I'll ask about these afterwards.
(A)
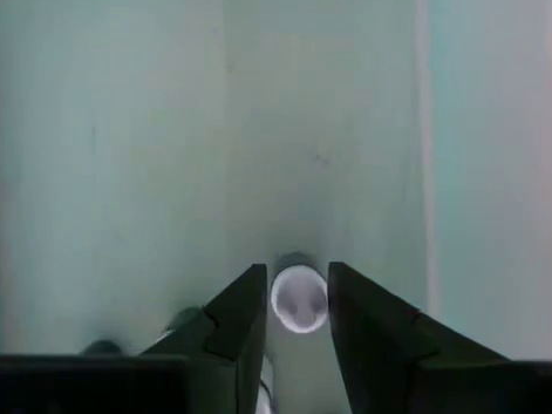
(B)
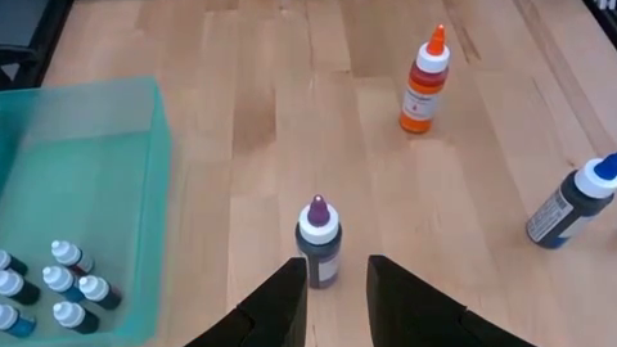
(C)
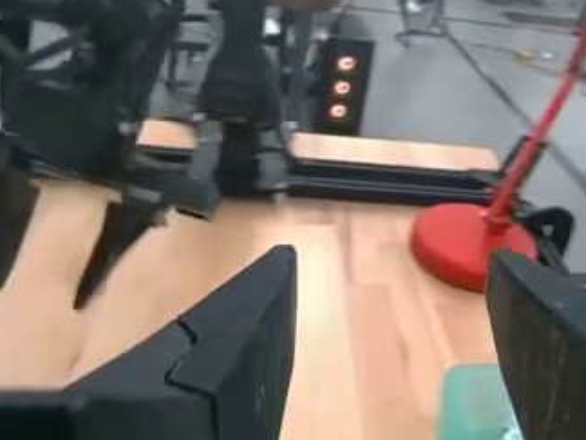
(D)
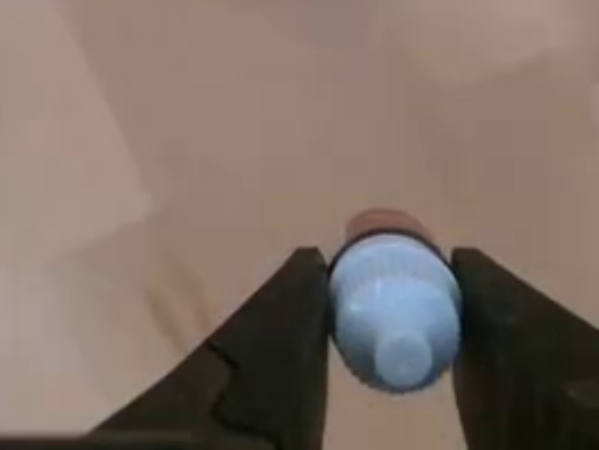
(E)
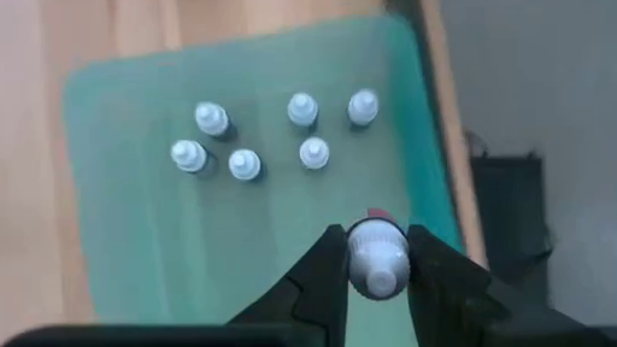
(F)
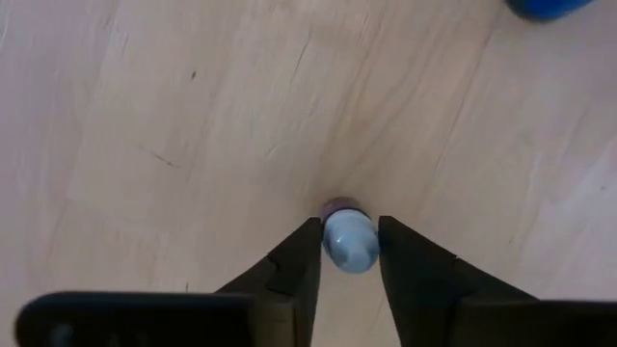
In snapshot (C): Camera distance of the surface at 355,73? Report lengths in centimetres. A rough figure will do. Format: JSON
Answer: {"result_cm": 280}
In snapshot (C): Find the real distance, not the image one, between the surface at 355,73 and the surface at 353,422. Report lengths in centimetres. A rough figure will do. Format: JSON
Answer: {"result_cm": 249}
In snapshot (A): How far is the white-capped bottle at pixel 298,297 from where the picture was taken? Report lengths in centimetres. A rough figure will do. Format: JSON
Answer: {"result_cm": 11}
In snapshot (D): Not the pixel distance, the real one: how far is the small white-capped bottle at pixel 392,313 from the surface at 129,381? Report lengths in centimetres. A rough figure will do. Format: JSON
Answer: {"result_cm": 19}
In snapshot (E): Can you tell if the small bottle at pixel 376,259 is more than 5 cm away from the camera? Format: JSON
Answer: {"result": true}
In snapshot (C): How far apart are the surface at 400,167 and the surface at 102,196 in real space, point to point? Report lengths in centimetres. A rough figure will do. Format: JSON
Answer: {"result_cm": 40}
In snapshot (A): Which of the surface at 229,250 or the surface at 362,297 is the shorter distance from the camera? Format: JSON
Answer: {"result": "surface at 362,297"}
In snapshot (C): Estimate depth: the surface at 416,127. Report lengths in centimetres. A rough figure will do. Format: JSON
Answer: {"result_cm": 313}
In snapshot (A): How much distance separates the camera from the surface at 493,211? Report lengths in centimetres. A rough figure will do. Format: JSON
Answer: {"result_cm": 14}
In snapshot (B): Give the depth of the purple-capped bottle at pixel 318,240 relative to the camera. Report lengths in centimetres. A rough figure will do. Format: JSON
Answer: {"result_cm": 29}
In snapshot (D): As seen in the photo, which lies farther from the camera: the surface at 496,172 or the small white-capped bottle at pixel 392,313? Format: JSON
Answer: {"result": "surface at 496,172"}
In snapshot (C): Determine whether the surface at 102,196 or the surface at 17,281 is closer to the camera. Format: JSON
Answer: {"result": "surface at 17,281"}
